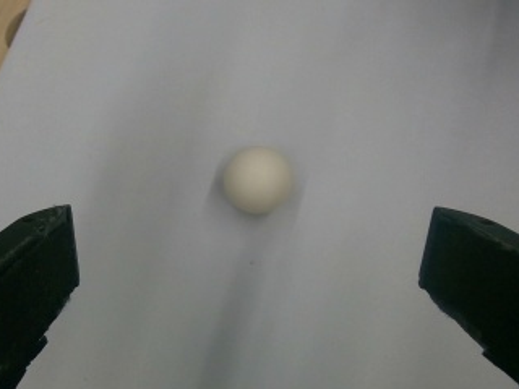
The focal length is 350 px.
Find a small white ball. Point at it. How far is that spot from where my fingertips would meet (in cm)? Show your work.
Where the fingertips would meet: pixel (247, 217), depth ≈ 11.4 cm
Small white ball: pixel (258, 175), depth ≈ 19.8 cm
Ahead = object depth - fingertip depth = 19.8 - 11.4 = 8.4 cm
Right of the fingertips ≈ 1.4 cm
Down from the fingertips ≈ -1.8 cm
Distance = √(ahead² + right² + down²) = √(8.4² + 1.4² + (-1.8)²) = 8.7 cm
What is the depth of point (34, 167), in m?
0.269
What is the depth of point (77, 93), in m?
0.278
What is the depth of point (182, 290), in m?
0.229
